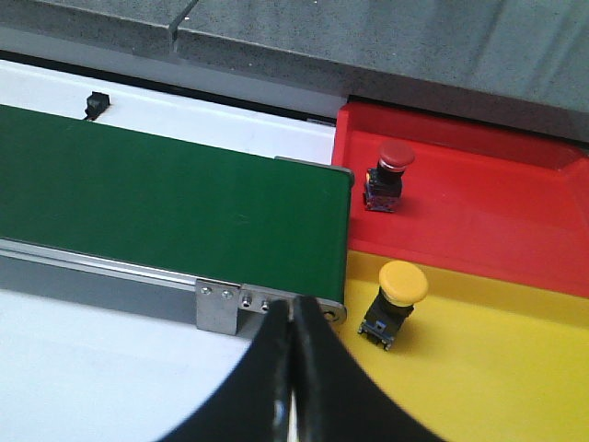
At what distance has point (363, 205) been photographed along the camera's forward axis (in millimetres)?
506

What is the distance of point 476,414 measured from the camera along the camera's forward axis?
14.02 inches

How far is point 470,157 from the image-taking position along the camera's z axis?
596mm

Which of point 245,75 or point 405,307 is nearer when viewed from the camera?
point 405,307

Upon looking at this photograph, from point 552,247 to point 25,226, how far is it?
1.672ft

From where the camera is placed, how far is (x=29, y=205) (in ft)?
1.170

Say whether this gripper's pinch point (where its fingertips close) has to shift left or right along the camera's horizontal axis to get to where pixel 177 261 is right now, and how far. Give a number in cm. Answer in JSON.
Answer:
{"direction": "left", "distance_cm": 8.8}

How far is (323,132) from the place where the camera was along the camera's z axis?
0.603m

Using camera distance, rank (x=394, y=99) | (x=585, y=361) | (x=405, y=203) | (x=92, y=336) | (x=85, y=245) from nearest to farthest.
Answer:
(x=85, y=245) → (x=92, y=336) → (x=585, y=361) → (x=405, y=203) → (x=394, y=99)

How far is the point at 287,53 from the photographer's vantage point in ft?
1.775

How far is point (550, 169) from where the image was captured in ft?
1.953

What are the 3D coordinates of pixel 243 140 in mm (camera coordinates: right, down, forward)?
(-60, -88, 568)

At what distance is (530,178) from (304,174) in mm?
332

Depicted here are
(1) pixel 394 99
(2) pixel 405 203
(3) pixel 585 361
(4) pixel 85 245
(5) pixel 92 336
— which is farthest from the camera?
(1) pixel 394 99

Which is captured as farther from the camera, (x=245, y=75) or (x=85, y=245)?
(x=245, y=75)

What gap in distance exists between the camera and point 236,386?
0.246 feet

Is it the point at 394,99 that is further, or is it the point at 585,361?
the point at 394,99

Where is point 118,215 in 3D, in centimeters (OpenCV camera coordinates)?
(-13.7, 0.4, 36.1)

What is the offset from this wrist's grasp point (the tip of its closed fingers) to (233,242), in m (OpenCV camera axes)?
(-0.049, -0.006, 0.242)

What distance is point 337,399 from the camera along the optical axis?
0.233 feet

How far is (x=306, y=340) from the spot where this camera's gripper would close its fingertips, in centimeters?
2.7

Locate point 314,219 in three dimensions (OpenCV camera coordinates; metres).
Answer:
(0.020, 0.008, 0.387)

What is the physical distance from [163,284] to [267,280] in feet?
0.258

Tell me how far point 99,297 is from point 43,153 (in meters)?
0.135

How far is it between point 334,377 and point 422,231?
0.433 m

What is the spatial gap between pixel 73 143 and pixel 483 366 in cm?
40.9

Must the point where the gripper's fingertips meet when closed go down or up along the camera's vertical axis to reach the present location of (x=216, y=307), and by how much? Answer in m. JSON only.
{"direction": "down", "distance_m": 0.043}
